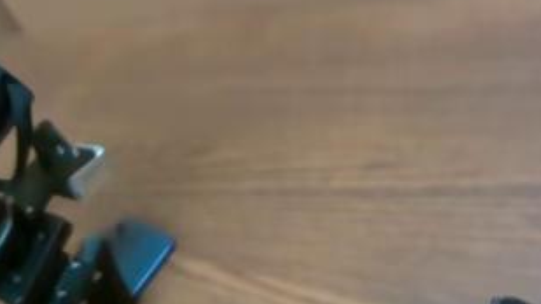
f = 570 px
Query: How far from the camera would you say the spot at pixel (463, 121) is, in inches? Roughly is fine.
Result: About 18 inches.
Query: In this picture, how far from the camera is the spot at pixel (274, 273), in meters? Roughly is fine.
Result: Somewhere near 0.42 meters.
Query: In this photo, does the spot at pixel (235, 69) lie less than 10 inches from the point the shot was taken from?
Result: Nope.
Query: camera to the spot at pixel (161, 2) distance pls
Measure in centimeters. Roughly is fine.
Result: That's 81 centimeters.
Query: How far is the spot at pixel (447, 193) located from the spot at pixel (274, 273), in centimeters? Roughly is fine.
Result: ~14 centimeters
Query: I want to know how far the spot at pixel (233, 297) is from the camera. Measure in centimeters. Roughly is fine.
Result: It's 42 centimeters away.
